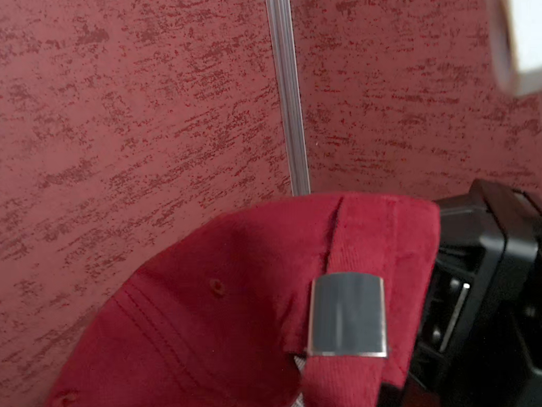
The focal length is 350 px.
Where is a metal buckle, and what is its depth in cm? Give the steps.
Position in the image: (348, 317)
Opposite edges: (309, 314), (385, 314)
Size in pixels = 385 - 309 = 76 px
Real size ≈ 1.7 cm
Depth = focal length · real size / size in pixels = 350 · 1.7 / 76 = 7.8 cm
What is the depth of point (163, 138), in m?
0.558
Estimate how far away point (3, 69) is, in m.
0.387
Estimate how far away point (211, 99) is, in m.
0.619
